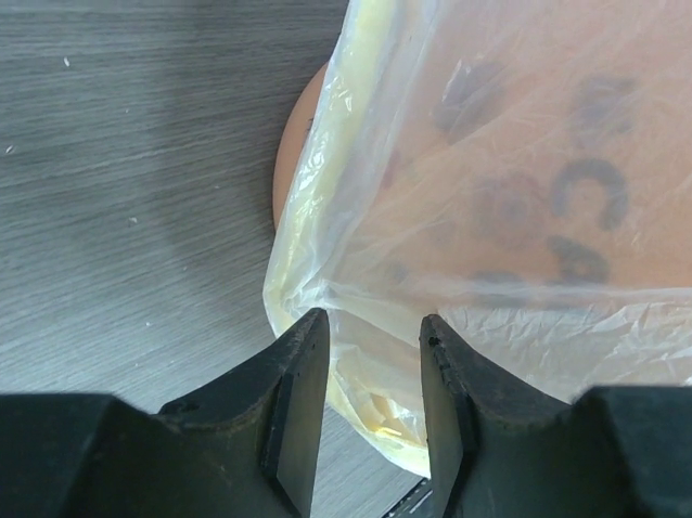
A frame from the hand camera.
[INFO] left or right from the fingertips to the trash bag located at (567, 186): right
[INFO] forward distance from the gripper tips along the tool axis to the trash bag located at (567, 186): 6.1 cm
